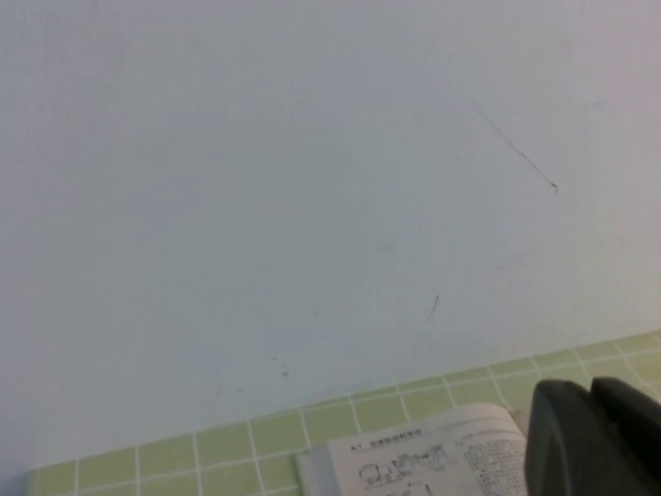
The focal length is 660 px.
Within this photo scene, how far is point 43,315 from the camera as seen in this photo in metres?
0.514

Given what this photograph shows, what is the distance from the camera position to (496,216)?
1.969 feet

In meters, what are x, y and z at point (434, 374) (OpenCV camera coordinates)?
(0.109, 0.134, 0.697)

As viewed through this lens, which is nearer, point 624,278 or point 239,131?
point 239,131

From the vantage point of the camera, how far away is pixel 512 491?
0.526 meters

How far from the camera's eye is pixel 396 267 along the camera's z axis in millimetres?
600

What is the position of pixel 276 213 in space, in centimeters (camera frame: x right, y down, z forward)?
(-4.3, -2.8, 52.9)

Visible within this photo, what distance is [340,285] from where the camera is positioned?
0.594m

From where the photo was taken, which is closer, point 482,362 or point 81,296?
point 81,296

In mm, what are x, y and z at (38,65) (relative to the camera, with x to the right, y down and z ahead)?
(-177, -111, 407)

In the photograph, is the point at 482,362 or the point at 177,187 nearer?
the point at 177,187

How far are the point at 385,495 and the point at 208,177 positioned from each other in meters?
0.293

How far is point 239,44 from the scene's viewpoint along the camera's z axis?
17.23 inches

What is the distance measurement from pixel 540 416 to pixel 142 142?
0.403m

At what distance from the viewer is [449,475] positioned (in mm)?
550

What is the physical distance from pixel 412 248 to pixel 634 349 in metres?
0.325

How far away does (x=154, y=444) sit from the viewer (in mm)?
624

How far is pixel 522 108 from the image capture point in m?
0.539

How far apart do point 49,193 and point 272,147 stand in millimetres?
160

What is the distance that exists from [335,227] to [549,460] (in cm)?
45.8

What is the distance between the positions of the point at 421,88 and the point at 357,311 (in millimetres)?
217
